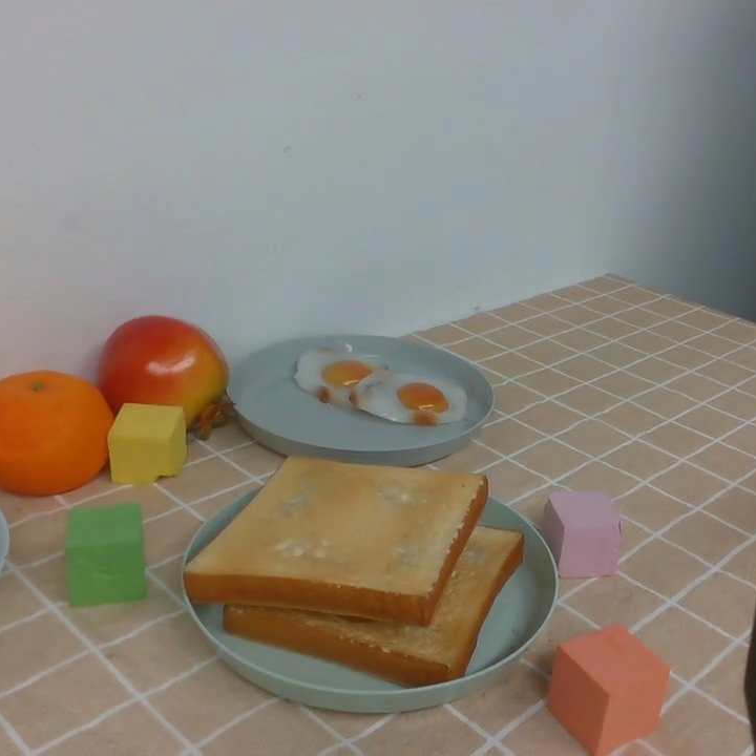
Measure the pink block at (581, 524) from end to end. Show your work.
Actual size ≈ 4.7 cm
Endpoints: (581, 491), (581, 576)
Apparent size = 576 - 491 = 85 px
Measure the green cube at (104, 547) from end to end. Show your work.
Actual size ≈ 4.8 cm
Endpoints: (102, 506), (107, 602)
Apparent size = √((107 - 102)² + (602 - 506)²) = 96 px
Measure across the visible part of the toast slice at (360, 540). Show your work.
Actual size ≈ 11.7 cm
Endpoints: (226, 526), (461, 551)
Apparent size = √((461 - 226)² + (551 - 526)²) = 236 px
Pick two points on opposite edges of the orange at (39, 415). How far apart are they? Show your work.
Actual size ≈ 7.2 cm
Endpoints: (39, 371), (39, 496)
Apparent size = 496 - 371 = 125 px
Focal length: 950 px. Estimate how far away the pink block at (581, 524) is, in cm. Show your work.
Distance from the camera = focal length × actual size / apparent size = 950 × 4.7 / 85 = 52.5 cm
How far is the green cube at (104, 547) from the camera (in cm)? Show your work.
Distance from the camera = focal length × actual size / apparent size = 950 × 4.8 / 96 = 47.5 cm
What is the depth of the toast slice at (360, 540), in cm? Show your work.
Distance from the camera = focal length × actual size / apparent size = 950 × 11.7 / 236 = 47.1 cm
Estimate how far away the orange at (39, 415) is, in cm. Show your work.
Distance from the camera = focal length × actual size / apparent size = 950 × 7.2 / 125 = 54.7 cm
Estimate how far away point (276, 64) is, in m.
0.610
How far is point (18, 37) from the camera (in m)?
0.495
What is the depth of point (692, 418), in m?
0.736
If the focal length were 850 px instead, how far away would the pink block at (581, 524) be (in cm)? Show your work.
Distance from the camera = focal length × actual size / apparent size = 850 × 4.7 / 85 = 47.0 cm
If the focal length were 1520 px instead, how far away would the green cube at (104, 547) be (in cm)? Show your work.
Distance from the camera = focal length × actual size / apparent size = 1520 × 4.8 / 96 = 76.0 cm
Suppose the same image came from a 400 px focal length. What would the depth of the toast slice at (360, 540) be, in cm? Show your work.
Distance from the camera = focal length × actual size / apparent size = 400 × 11.7 / 236 = 19.8 cm
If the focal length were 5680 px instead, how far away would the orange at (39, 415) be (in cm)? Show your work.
Distance from the camera = focal length × actual size / apparent size = 5680 × 7.2 / 125 = 327.2 cm
